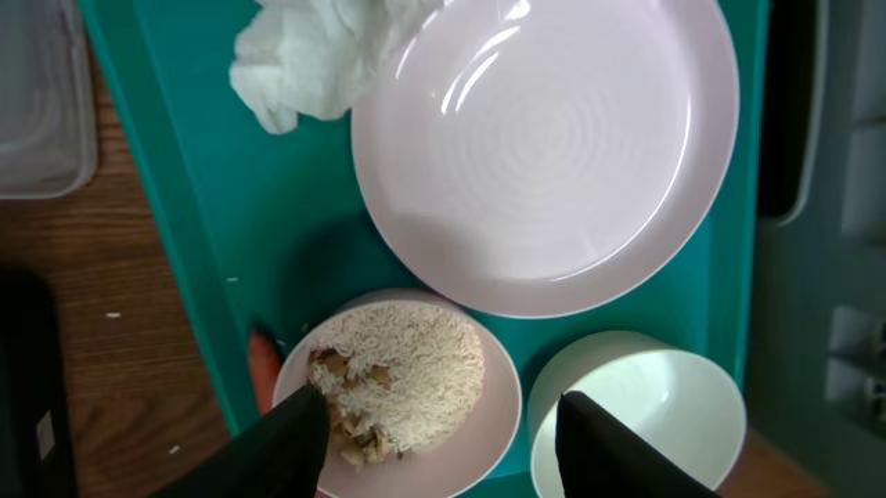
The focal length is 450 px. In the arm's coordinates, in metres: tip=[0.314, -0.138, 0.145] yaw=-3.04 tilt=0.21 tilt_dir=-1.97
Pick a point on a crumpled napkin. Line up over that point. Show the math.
Crumpled napkin: at (312, 56)
Going straight down, the gripper lands at: (415, 243)
Offset right in the picture: about -0.043 m
Offset up in the picture: about 0.084 m
Picture right, in the arm's axes = (cos(yaw), sin(yaw)) = (cos(-3.04), sin(-3.04)) = (-0.995, -0.101)
Picture up, in the arm's axes = (-sin(yaw), cos(yaw)) = (0.101, -0.995)
Move = offset right * picture right + offset up * picture up = -0.043 * (-0.995, -0.101) + 0.084 * (0.101, -0.995) = (0.051, -0.079) m
Target = tip + move = (0.314, -0.138) + (0.051, -0.079) = (0.365, -0.217) m
Distance to move = sqrt(0.051^2 + (-0.079)^2) = 0.094 m
Lined up already (within 0.02 m)? 0.094 >= 0.02, so no
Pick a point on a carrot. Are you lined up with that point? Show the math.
Carrot: at (263, 374)
Going straight down, the gripper lands at: (415, 243)
Offset right in the picture: about -0.081 m
Offset up in the picture: about -0.070 m
Picture right, in the arm's axes = (cos(yaw), sin(yaw)) = (cos(-3.04), sin(-3.04)) = (-0.995, -0.101)
Picture up, in the arm's axes = (-sin(yaw), cos(yaw)) = (0.101, -0.995)
Move = offset right * picture right + offset up * picture up = -0.081 * (-0.995, -0.101) + (-0.070) * (0.101, -0.995) = (0.074, 0.078) m
Target = tip + move = (0.314, -0.138) + (0.074, 0.078) = (0.388, -0.060) m
Distance to move = sqrt(0.074^2 + 0.078^2) = 0.108 m
Lined up (within 0.02 m)? 0.108 >= 0.02, so no
